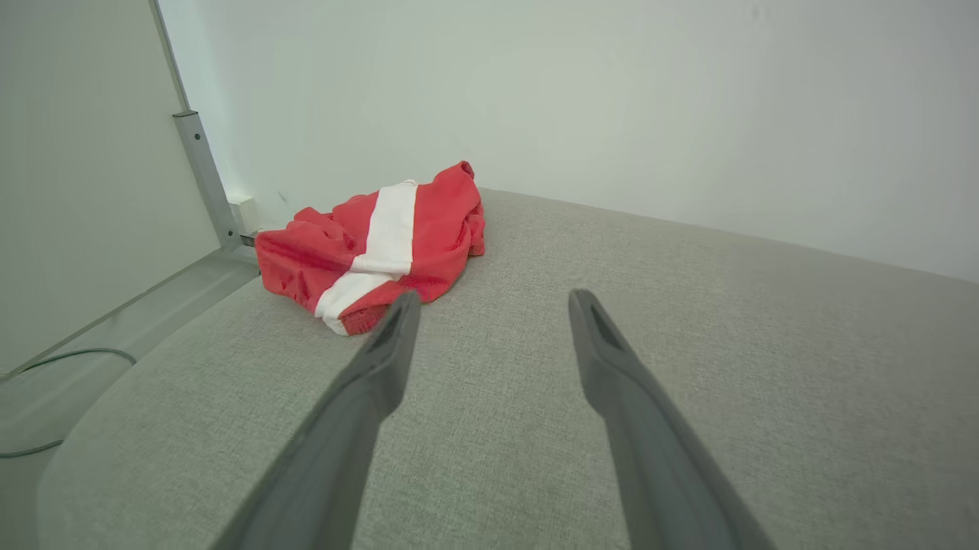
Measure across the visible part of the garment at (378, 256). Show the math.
Physical size: about 18.7 cm
Opposite edges: (268, 290), (484, 225)
Apparent size = sqrt((484 - 268)^2 + (290 - 225)^2) = 226 px
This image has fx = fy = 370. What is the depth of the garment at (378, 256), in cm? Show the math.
Depth = focal length * physical size / apparent size = 370 * 18.7 / 226 = 30.6 cm
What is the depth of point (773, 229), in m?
0.570
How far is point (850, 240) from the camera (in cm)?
54.2
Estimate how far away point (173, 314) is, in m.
0.830
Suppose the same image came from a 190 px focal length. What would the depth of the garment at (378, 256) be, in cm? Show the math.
Depth = focal length * physical size / apparent size = 190 * 18.7 / 226 = 15.7 cm
